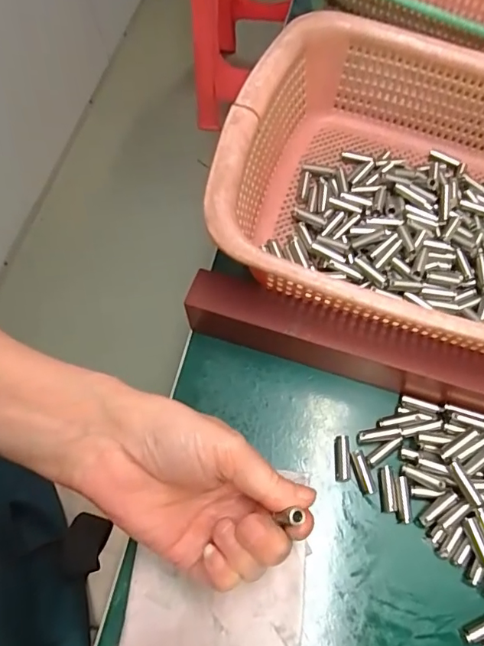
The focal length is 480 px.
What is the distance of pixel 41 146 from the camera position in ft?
4.75

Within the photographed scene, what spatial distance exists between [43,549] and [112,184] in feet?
4.71

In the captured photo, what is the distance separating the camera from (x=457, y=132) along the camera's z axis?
0.36 metres

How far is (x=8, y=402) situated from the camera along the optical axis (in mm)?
244

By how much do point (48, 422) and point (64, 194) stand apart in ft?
5.04

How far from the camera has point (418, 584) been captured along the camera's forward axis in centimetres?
24.9

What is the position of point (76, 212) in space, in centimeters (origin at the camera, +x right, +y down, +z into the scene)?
(-53.3, -36.6, 165.0)

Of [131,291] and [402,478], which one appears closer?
[402,478]

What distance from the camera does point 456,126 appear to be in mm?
355

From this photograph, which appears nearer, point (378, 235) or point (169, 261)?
point (378, 235)

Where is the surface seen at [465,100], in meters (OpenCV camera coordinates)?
(0.167, -0.166, 0.337)

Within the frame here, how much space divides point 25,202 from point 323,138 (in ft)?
4.78

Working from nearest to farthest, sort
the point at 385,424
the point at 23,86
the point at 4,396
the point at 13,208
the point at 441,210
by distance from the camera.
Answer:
the point at 4,396 < the point at 385,424 < the point at 441,210 < the point at 23,86 < the point at 13,208

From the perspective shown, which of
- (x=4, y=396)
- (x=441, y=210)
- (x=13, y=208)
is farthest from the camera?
(x=13, y=208)

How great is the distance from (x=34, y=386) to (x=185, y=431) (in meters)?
0.08

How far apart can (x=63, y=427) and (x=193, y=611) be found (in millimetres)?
114

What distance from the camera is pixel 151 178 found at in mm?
1605

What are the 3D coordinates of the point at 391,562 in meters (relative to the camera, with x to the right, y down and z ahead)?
(0.083, 0.131, 0.255)

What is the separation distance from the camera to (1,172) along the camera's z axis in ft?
4.94

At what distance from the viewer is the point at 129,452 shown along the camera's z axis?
0.737 ft

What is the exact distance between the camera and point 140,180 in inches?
63.21

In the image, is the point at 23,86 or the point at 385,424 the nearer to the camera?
the point at 385,424

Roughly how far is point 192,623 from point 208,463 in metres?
0.09
